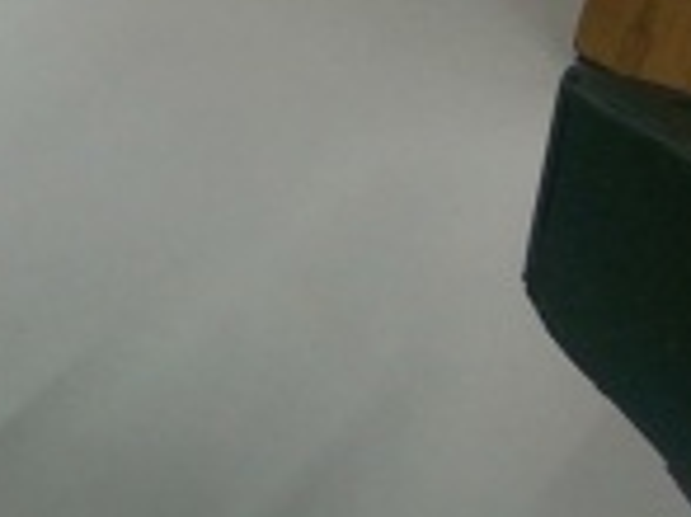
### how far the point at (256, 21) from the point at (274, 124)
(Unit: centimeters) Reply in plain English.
Going straight from the point at (256, 21) to the point at (274, 124) covers 2.3 centimeters.

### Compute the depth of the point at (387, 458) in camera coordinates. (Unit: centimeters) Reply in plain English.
Along the camera's viewing axis, the point at (387, 458) is 13.7 centimeters out.

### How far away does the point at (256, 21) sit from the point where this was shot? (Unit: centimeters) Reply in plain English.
The depth of the point at (256, 21) is 17.3 centimeters.

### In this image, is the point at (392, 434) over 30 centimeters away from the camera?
no

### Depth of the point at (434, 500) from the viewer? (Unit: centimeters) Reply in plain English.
The range from the camera to the point at (434, 500) is 13.6 centimeters.

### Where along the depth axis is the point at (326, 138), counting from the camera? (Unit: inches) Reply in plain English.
The camera is separated from the point at (326, 138) by 6.4 inches.

